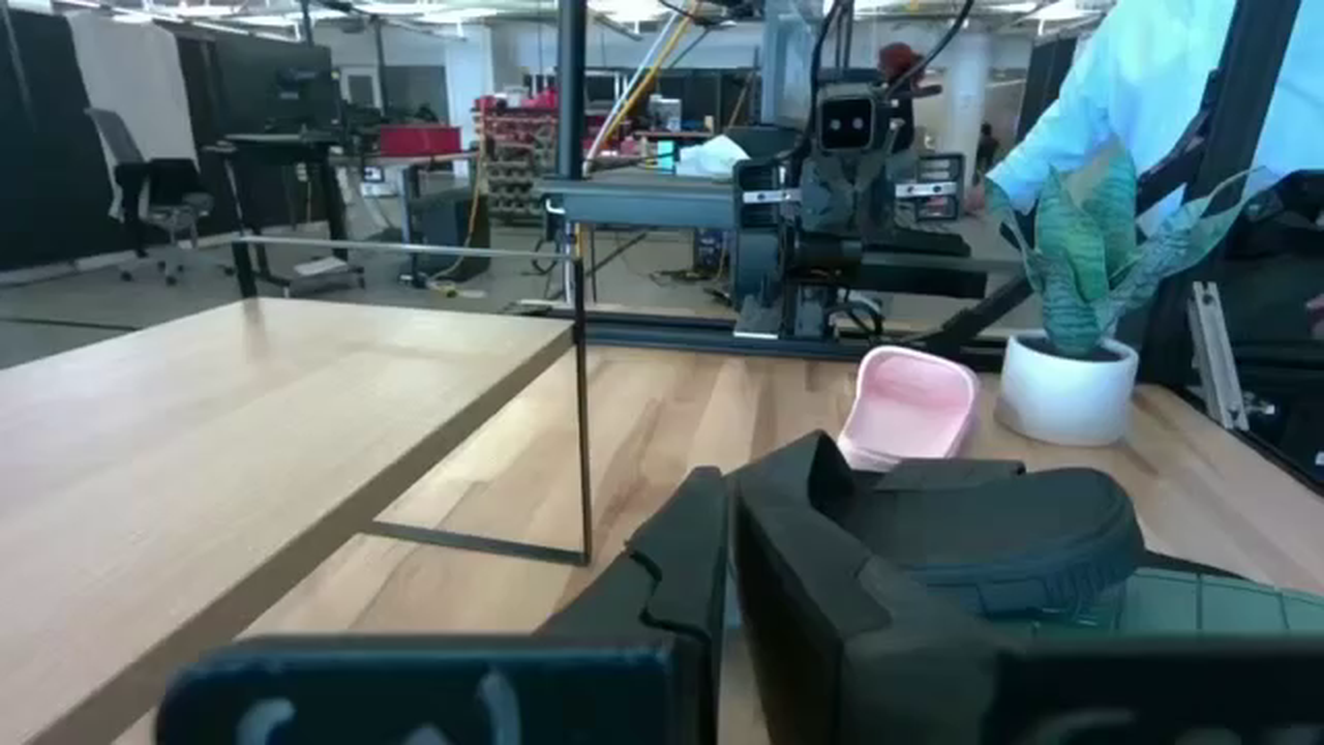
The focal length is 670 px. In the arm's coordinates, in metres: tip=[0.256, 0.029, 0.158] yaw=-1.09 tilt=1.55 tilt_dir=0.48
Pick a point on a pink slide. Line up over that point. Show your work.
Pink slide: pixel (917, 392)
Going straight down, the gripper lands at: (718, 708)
Gap right in the image ≈ 0.171 m
Gap up in the image ≈ 0.356 m
Image right, in the arm's axes = (cos(yaw), sin(yaw)) = (cos(-1.09), sin(-1.09)) = (0.462, -0.887)
Image up, in the arm's axes = (-sin(yaw), cos(yaw)) = (0.887, 0.462)
Move = gap right × image right + gap up × image up = 0.171 × (0.462, -0.887) + 0.356 × (0.887, 0.462) = (0.395, 0.013) m
Goal = tip + move = (0.256, 0.029) + (0.395, 0.013) = (0.651, 0.042) m
Distance to move = √(0.395² + 0.013²) = 0.395 m
Lined up before moving (within 0.02 m)? 0.395 ≥ 0.02, so no
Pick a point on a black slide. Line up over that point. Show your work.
Black slide: pixel (1018, 539)
Going straight down, the gripper lands at: (718, 708)
Gap right in the image ≈ 0.128 m
Gap up in the image ≈ 0.126 m
Image right, in the arm's axes = (cos(yaw), sin(yaw)) = (cos(-1.09), sin(-1.09)) = (0.462, -0.887)
Image up, in the arm's axes = (-sin(yaw), cos(yaw)) = (0.887, 0.462)
Move = gap right × image right + gap up × image up = 0.128 × (0.462, -0.887) + 0.126 × (0.887, 0.462) = (0.171, -0.055) m
Goal = tip + move = (0.256, 0.029) + (0.171, -0.055) = (0.427, -0.026) m
Distance to move = √(0.171² + (-0.055)²) = 0.180 m
Lined up before moving (within 0.02 m)? 0.180 ≥ 0.02, so no
